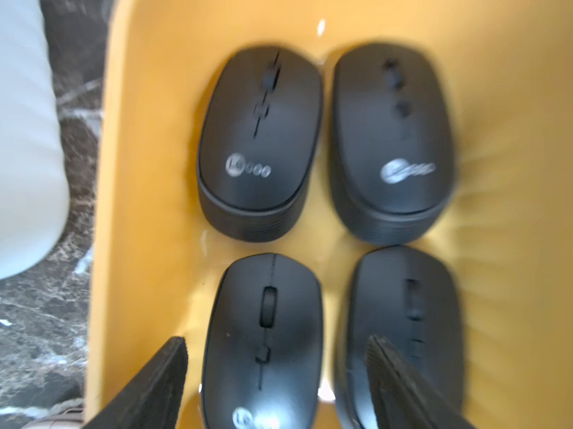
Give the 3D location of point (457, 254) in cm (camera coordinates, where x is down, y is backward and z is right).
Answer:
(1.9, -12.4, 8.5)

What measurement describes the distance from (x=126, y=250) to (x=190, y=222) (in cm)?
4.4

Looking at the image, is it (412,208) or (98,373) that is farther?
(412,208)

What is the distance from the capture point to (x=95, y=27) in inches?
5.51

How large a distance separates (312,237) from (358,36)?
101mm

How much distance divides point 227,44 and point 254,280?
109mm

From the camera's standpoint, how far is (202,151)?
0.11 meters

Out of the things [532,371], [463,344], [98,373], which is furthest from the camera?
[463,344]

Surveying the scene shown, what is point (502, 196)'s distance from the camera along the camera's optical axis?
0.10 m

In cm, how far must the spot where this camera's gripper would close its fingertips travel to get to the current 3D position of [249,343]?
1.9

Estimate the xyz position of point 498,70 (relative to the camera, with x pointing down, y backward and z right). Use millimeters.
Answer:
(-52, -98, 82)

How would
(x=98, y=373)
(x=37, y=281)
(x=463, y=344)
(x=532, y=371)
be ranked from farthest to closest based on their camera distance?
(x=37, y=281)
(x=463, y=344)
(x=532, y=371)
(x=98, y=373)

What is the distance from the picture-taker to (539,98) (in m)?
0.09

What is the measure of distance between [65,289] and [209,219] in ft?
0.34

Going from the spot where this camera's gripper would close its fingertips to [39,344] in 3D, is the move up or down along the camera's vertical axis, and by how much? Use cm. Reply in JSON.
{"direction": "down", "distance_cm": 2.2}

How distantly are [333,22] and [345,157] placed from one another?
0.07 metres

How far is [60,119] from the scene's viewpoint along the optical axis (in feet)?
0.45

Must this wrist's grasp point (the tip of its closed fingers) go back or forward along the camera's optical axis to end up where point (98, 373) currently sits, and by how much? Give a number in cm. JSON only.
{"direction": "back", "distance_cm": 2.6}

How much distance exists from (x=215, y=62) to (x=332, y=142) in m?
0.07

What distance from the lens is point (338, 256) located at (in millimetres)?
137

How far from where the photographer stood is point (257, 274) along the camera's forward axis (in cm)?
10.9

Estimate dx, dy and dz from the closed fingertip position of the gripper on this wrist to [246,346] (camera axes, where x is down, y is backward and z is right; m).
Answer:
(0.006, -0.013, -0.014)

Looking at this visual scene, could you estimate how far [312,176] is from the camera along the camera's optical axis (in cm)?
13.8

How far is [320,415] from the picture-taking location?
136 millimetres

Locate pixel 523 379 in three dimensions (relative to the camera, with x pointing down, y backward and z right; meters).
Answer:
(0.057, -0.092, 0.087)

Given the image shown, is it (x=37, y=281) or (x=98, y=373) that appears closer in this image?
(x=98, y=373)

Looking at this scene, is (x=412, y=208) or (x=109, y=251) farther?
(x=412, y=208)
